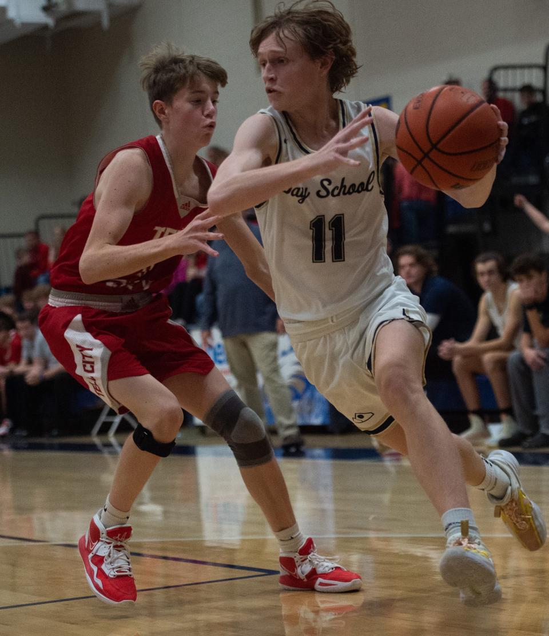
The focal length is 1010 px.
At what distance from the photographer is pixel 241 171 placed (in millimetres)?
2873

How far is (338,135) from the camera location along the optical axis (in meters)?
2.76

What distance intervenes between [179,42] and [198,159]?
11.9 meters

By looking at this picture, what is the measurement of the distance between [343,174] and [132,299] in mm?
912

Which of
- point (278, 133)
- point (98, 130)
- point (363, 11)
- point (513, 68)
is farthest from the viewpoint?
point (98, 130)

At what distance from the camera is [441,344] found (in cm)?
816

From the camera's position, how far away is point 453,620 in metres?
2.90

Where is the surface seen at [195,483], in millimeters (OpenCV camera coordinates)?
(-530, 1104, 6727)

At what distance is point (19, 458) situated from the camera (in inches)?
354

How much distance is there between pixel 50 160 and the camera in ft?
60.3

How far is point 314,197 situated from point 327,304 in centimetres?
34

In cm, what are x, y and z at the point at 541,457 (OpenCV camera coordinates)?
(179, 94, 676)

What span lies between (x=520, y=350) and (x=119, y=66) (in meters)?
11.1

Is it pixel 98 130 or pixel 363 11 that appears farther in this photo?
pixel 98 130

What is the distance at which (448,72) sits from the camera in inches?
456

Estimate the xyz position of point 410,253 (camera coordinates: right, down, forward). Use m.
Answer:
(1.09, -0.52, 8.03)

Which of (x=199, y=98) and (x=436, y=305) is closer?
(x=199, y=98)

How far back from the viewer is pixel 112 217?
324 cm

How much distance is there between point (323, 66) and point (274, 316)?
5.09m

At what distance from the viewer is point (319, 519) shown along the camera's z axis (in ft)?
16.1

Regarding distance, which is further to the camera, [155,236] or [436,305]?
[436,305]

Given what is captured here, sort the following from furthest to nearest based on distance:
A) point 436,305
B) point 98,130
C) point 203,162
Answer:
1. point 98,130
2. point 436,305
3. point 203,162

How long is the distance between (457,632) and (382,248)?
1219 millimetres
